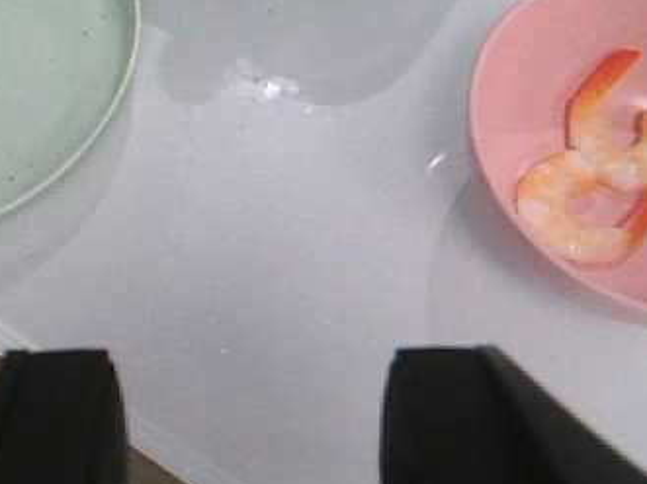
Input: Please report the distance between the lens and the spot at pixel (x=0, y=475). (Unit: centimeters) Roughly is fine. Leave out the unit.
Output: 9
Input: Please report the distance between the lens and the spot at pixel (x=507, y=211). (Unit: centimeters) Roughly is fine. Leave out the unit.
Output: 32
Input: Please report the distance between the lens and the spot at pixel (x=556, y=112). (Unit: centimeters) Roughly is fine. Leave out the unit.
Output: 39
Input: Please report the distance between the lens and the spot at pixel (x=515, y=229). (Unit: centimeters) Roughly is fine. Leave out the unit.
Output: 32
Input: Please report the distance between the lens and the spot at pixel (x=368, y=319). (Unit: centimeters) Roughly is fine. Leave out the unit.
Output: 36
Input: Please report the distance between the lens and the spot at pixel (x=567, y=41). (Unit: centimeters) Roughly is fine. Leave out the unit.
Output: 38
